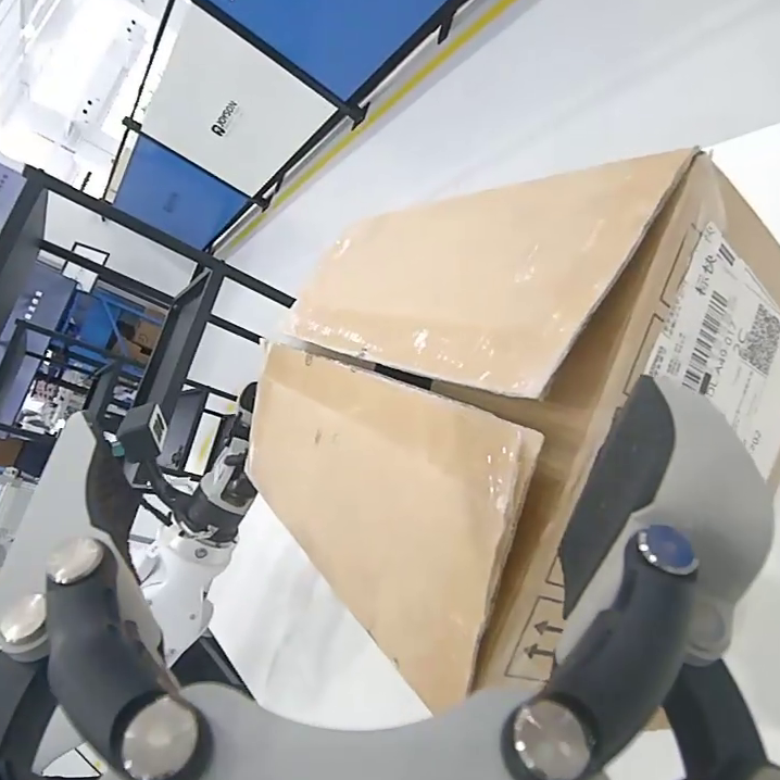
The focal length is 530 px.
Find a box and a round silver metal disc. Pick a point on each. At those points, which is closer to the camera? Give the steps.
Box: at (462, 361), depth ≈ 23.3 cm
Round silver metal disc: at (553, 743), depth ≈ 5.5 cm
Depths: 5.5 < 23.3
Answer: round silver metal disc
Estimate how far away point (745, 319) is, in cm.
23.2
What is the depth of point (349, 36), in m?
2.56
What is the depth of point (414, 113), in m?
2.47
